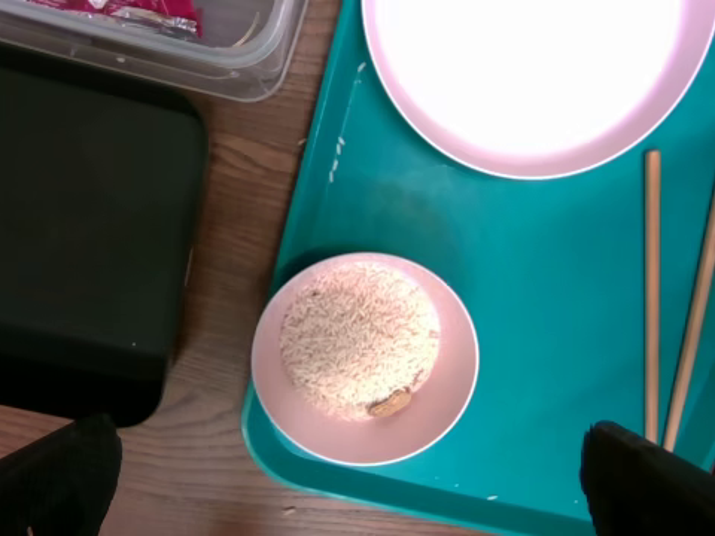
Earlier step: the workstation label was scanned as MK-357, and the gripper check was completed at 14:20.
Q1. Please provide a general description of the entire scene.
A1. A teal tray rests on a brown wood-grained surface and holds a small pink bowl of pale, rice-like grains, a larger round pale dish, and two slender brown sticks. To the left are a black tray and a clear container with pinkish-red wrappers inside. Dark gripper fingers are visible at the lower corners of the view.

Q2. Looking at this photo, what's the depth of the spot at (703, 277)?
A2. 29.7 centimeters.

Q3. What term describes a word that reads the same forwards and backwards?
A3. A palindrome

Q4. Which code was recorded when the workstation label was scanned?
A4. The workstation label was scanned as MK-357.

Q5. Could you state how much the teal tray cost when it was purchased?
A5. The price of the teal tray cannot be determined from the photo.

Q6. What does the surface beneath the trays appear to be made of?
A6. Wood, or a wood-effect material

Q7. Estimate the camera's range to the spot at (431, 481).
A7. 32.4 centimeters.

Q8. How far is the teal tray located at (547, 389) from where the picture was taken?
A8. 31.4 centimeters.

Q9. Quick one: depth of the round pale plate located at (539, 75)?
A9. 27.3 centimeters.

